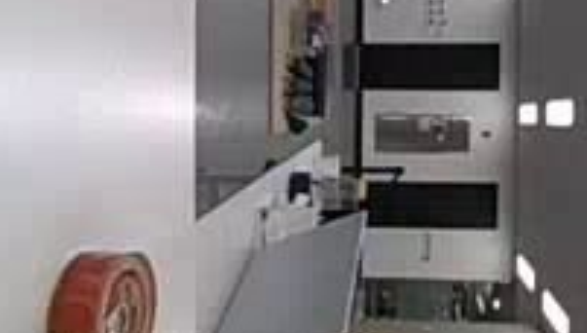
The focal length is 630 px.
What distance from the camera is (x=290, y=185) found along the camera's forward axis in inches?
61.33

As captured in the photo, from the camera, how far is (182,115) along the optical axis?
1.855 feet

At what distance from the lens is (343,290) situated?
3.171 ft

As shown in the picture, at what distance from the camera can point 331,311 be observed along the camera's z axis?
0.934 m

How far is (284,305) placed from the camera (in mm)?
1016

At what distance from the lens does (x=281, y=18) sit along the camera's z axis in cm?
490.9

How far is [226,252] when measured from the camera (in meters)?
1.088

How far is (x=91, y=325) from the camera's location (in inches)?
14.57

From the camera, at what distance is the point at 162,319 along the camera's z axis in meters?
0.540
